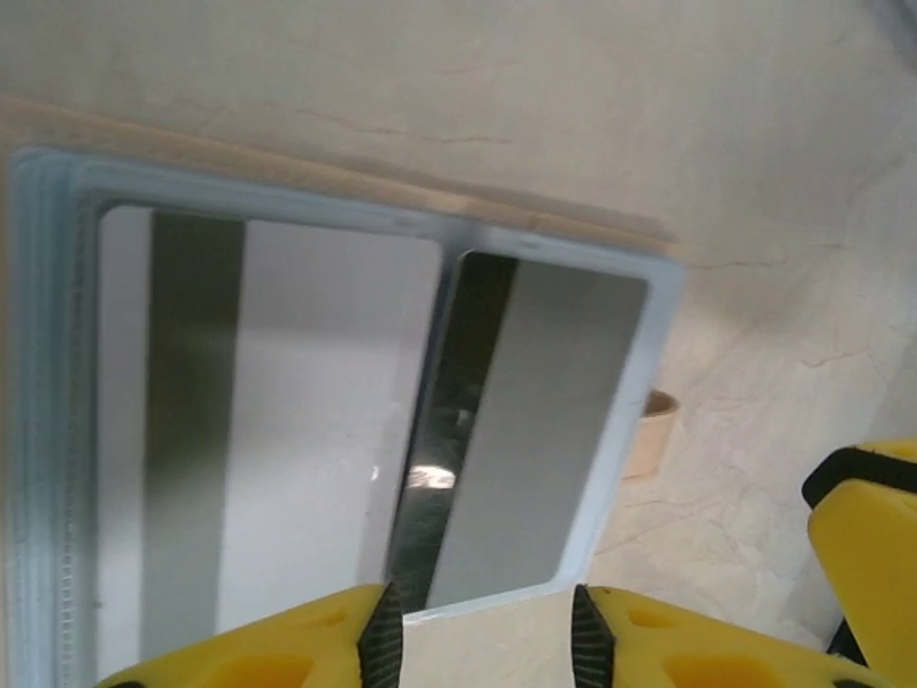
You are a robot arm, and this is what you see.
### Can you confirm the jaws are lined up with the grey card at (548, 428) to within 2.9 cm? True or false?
true

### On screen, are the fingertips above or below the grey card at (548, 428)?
below

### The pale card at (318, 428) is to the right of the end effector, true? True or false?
false

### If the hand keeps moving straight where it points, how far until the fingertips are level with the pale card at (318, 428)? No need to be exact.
3 cm

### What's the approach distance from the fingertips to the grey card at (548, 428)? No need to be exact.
6 cm

